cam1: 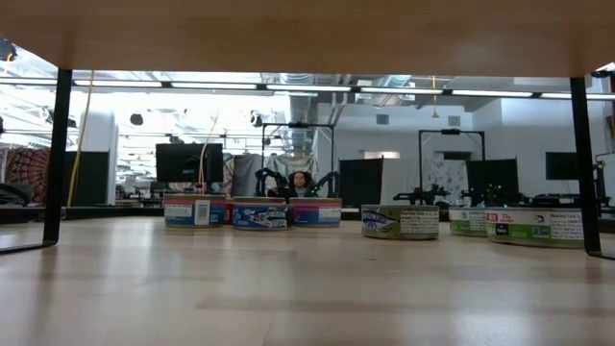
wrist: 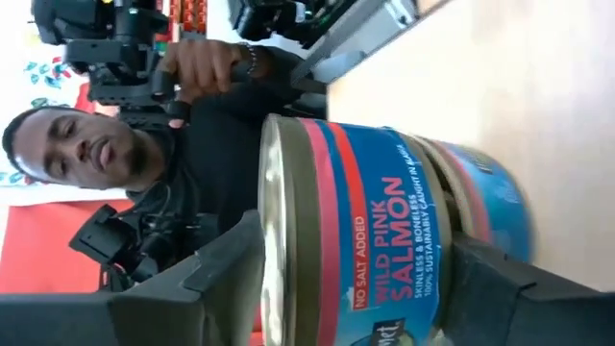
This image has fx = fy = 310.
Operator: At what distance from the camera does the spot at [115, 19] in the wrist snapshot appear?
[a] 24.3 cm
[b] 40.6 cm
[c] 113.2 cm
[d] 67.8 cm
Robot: [b]
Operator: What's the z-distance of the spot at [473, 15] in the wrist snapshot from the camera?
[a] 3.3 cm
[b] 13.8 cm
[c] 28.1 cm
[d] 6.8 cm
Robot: [b]
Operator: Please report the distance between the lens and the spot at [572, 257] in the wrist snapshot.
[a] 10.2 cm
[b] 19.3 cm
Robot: [a]
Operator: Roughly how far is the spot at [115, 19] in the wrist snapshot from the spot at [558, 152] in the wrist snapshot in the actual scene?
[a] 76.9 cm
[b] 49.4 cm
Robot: [b]
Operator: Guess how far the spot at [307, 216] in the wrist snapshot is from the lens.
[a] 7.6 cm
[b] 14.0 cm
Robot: [a]
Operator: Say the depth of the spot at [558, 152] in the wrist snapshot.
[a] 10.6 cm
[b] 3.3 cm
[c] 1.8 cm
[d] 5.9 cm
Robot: [a]
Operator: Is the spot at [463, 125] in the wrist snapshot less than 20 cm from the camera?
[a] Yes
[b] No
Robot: [a]
